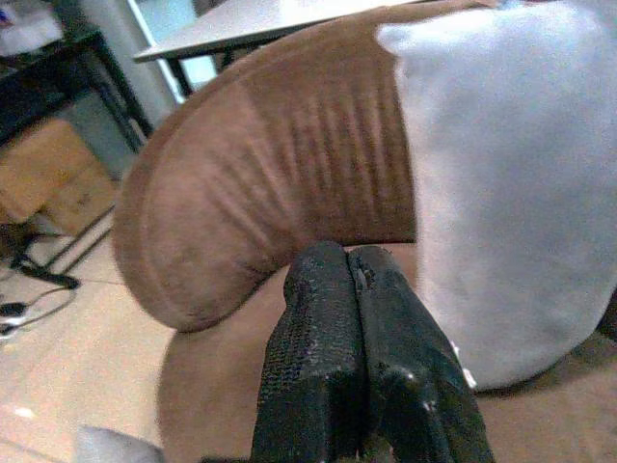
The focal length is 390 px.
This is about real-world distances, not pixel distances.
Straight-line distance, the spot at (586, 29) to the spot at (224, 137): 19.2 in.
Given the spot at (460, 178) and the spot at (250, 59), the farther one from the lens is the spot at (250, 59).
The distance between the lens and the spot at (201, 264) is 24.7 in.
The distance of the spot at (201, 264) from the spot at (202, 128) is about 8.6 in.
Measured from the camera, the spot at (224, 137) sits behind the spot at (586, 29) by 13.6 in.
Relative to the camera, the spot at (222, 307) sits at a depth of 26.4 in.
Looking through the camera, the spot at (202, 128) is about 24.8 in away.
